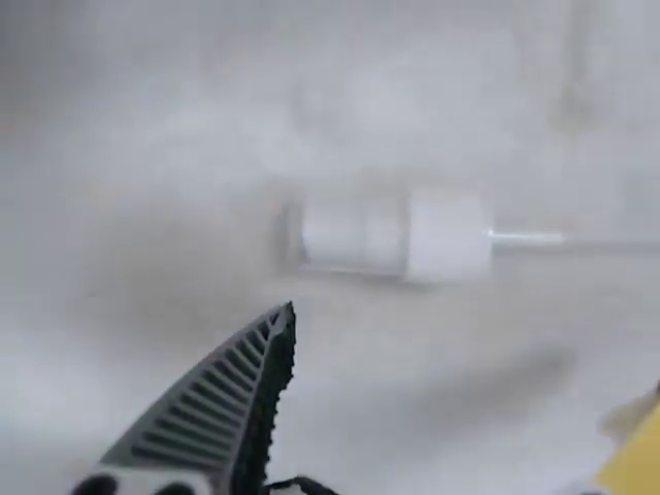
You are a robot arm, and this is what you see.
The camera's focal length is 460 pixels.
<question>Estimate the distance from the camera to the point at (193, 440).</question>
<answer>9 cm</answer>
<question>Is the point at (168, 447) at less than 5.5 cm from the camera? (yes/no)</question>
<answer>No</answer>
